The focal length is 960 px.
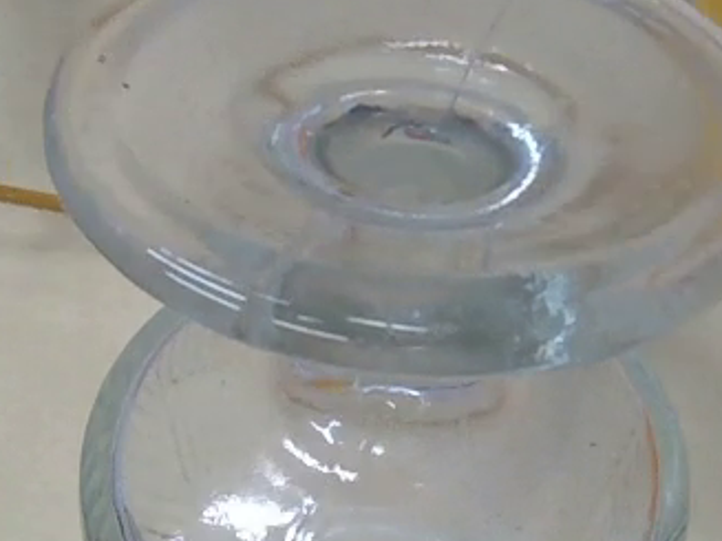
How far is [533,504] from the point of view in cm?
8.9

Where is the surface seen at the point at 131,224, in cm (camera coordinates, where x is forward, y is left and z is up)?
(7.1, 1.7, 0.3)

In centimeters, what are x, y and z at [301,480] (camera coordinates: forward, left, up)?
(9.3, 0.6, -2.1)

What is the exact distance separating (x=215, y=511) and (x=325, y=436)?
0.52 inches

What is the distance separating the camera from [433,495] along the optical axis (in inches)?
3.53

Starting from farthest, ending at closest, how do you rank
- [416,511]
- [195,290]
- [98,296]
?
[98,296] > [416,511] > [195,290]

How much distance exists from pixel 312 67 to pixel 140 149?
18 millimetres

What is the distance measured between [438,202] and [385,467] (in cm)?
2.9

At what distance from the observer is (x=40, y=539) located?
1.058ft

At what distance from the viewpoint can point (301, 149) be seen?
3.10 inches

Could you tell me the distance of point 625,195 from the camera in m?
0.074

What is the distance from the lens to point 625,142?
0.253 ft

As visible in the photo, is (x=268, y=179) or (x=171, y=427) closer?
(x=268, y=179)

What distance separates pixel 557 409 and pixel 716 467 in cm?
18.8

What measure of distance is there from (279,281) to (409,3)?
0.110 feet

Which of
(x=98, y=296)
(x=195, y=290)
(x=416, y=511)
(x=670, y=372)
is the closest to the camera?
(x=195, y=290)

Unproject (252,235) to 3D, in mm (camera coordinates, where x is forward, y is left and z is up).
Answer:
(72, 8, 2)

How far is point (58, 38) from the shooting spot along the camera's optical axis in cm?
36.5

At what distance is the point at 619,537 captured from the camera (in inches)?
3.52

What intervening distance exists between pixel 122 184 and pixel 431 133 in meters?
0.025

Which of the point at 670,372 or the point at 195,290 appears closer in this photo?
the point at 195,290

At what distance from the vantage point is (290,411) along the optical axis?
0.097 m
